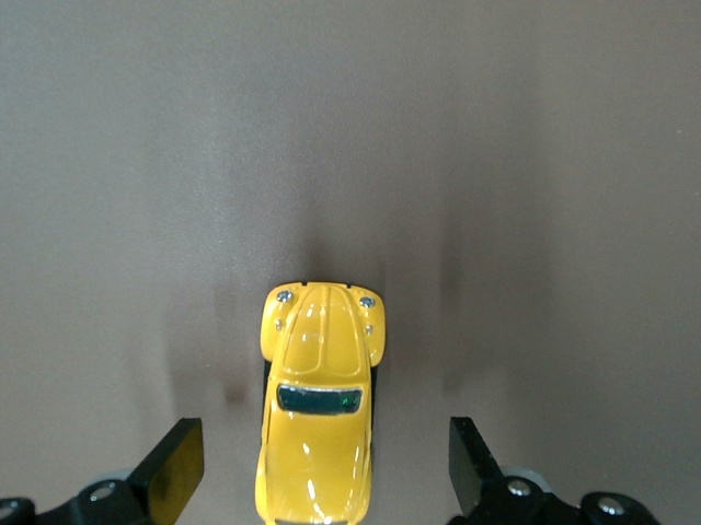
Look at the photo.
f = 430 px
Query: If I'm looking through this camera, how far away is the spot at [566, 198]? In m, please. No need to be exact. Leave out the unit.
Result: 0.18
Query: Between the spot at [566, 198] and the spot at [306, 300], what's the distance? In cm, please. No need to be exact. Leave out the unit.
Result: 12
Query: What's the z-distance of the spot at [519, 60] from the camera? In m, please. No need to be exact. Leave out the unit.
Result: 0.17
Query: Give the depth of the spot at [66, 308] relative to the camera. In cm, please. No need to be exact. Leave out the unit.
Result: 17
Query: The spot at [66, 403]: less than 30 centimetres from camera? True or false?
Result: True.
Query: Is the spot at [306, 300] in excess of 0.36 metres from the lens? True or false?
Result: False.
